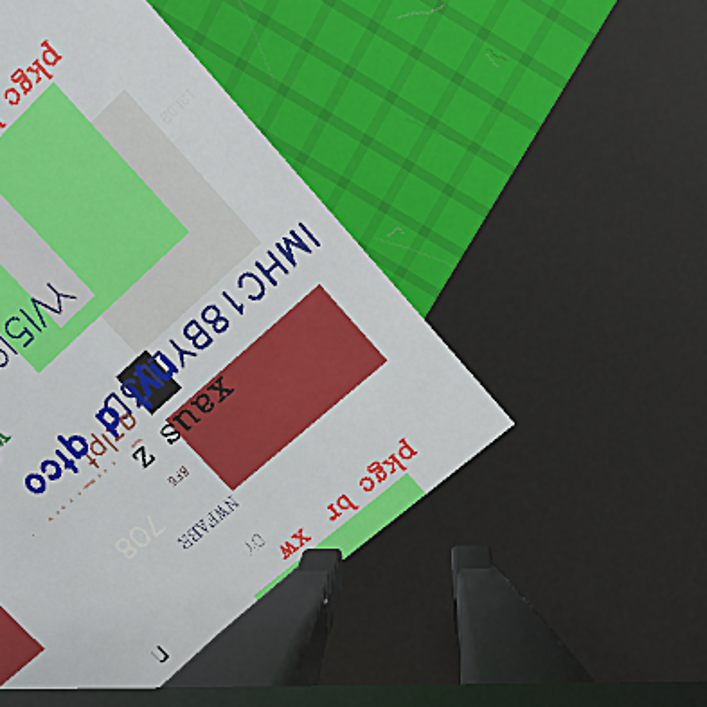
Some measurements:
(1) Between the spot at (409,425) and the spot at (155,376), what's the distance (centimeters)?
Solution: 6.4 cm
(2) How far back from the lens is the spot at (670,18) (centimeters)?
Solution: 17.2 cm
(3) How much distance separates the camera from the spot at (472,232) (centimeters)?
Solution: 18.7 cm
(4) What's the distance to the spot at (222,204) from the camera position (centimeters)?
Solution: 19.3 cm
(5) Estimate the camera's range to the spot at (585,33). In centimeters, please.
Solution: 17.4 cm
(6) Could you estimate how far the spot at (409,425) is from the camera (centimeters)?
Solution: 19.9 cm
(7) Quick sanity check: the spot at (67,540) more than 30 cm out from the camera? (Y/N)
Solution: N
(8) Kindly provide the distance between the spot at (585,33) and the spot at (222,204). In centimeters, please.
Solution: 9.2 cm
